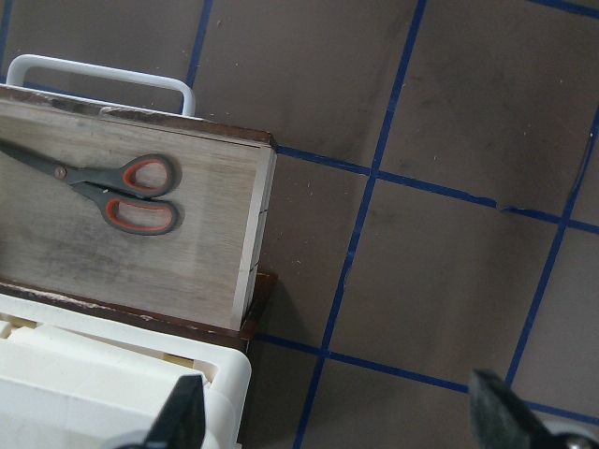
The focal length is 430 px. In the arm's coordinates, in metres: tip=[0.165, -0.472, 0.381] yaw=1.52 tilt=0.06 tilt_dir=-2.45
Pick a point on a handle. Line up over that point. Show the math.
Handle: pixel (134, 215)
Where the gripper would land: (325, 252)
Offset right in the picture ~ -0.185 m
Offset up in the picture ~ 0.056 m
Picture right, in the arm's axes = (cos(yaw), sin(yaw)) = (cos(1.52), sin(1.52)) = (0.051, 0.999)
Picture up, in the arm's axes = (-sin(yaw), cos(yaw)) = (-0.999, 0.051)
Move = offset right * picture right + offset up * picture up = -0.185 * (0.051, 0.999) + 0.056 * (-0.999, 0.051) = (-0.065, -0.182) m
Goal = tip + move = (0.165, -0.472) + (-0.065, -0.182) = (0.100, -0.654) m
Length of the move = sqrt((-0.065)**2 + (-0.182)**2) = 0.193 m
Lined up to begin with (within 0.02 m)? 0.193 >= 0.02, so no
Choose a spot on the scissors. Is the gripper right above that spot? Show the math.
Scissors: pixel (122, 191)
Where the gripper would land: (325, 252)
Offset right in the picture ~ -0.194 m
Offset up in the picture ~ 0.079 m
Picture right, in the arm's axes = (cos(yaw), sin(yaw)) = (cos(1.52), sin(1.52)) = (0.051, 0.999)
Picture up, in the arm's axes = (-sin(yaw), cos(yaw)) = (-0.999, 0.051)
Move = offset right * picture right + offset up * picture up = -0.194 * (0.051, 0.999) + 0.079 * (-0.999, 0.051) = (-0.089, -0.190) m
Goal = tip + move = (0.165, -0.472) + (-0.089, -0.190) = (0.076, -0.662) m
Length of the move = sqrt((-0.089)**2 + (-0.190)**2) = 0.210 m
Lined up (within 0.02 m)? 0.210 >= 0.02, so no
